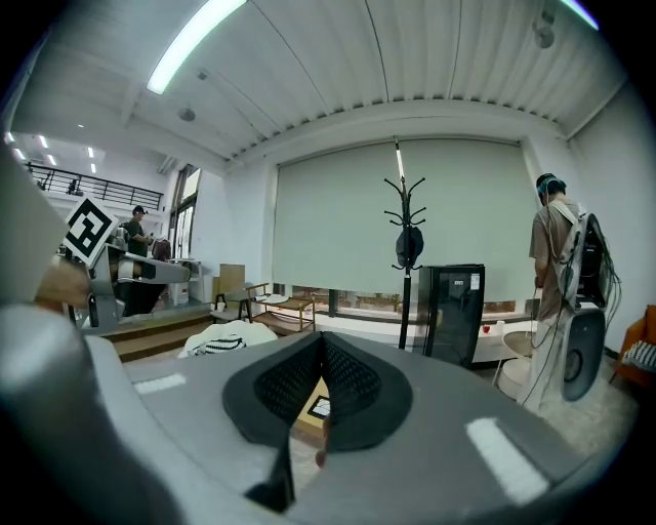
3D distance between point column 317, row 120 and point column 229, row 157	1.6 m
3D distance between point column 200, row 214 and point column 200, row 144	1.5 m
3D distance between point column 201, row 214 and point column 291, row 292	2.5 m
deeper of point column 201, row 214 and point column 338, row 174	Point column 201, row 214
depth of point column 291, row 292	2.2 m
